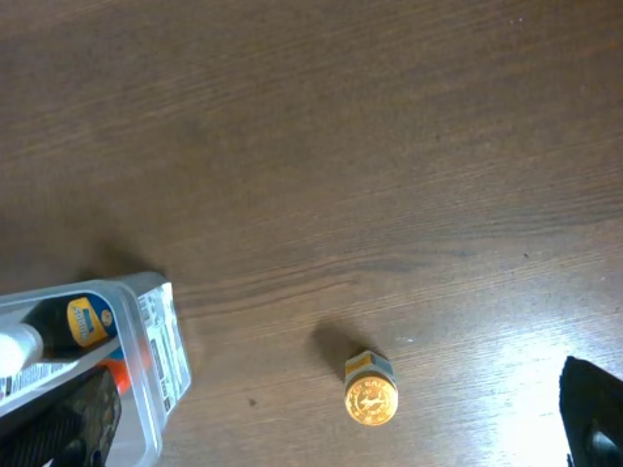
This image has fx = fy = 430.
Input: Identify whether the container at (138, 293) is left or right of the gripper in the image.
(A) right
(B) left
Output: B
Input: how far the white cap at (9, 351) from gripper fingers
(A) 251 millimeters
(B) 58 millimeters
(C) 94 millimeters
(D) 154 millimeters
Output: A
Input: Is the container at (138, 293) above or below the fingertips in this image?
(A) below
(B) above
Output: B
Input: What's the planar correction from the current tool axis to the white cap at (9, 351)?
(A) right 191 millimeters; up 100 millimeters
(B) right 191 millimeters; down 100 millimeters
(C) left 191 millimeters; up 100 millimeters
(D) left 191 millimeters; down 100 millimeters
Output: D
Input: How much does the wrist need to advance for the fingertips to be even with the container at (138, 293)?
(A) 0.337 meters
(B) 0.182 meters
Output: B
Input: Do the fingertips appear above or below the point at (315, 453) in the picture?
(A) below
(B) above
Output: B
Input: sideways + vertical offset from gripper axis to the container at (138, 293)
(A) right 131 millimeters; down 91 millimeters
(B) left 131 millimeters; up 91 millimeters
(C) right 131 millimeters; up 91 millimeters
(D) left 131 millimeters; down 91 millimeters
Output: D
